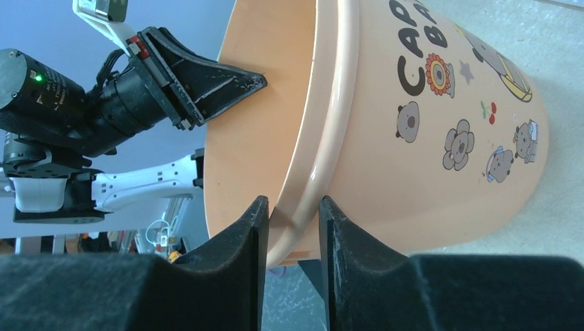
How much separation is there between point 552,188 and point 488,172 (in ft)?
0.468

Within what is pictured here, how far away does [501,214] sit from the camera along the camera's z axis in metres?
0.248

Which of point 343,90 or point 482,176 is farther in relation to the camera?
point 482,176

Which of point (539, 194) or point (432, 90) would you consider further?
point (539, 194)

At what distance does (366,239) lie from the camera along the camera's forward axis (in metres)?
0.090

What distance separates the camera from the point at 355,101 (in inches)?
5.08

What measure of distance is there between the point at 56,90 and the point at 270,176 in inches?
7.85

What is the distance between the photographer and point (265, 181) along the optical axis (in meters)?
0.304

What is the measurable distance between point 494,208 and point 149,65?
0.322 m

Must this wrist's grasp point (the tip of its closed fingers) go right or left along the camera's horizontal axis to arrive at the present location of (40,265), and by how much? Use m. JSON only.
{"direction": "left", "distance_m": 0.028}

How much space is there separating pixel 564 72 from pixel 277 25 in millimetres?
281

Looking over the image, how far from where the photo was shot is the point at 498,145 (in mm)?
205

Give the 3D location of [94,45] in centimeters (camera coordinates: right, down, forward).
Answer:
(-39.6, -24.4, 57.7)

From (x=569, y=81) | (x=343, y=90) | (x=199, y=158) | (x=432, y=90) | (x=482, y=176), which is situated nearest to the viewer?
(x=343, y=90)

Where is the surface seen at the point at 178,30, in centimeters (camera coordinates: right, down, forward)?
(-25.8, -30.1, 63.9)

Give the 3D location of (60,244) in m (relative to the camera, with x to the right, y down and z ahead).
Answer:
(-0.807, 0.251, 1.007)

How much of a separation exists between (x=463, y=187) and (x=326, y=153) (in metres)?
0.117

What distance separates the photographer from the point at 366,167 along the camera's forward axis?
0.142 meters

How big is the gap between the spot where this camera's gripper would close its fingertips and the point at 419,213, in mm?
80

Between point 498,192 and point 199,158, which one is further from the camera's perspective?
point 199,158

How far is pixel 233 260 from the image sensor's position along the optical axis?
72 millimetres

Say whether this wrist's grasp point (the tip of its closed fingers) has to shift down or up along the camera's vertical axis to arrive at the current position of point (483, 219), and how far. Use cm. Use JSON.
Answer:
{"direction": "down", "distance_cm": 2.3}

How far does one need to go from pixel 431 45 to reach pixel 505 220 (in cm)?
18.6

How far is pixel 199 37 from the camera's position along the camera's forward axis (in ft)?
2.195

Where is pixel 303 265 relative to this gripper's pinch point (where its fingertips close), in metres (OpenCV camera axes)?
(0.011, 0.149, 0.369)

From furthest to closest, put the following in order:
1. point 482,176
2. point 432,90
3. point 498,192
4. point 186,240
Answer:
point 186,240 → point 498,192 → point 482,176 → point 432,90

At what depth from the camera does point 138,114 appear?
29.6cm
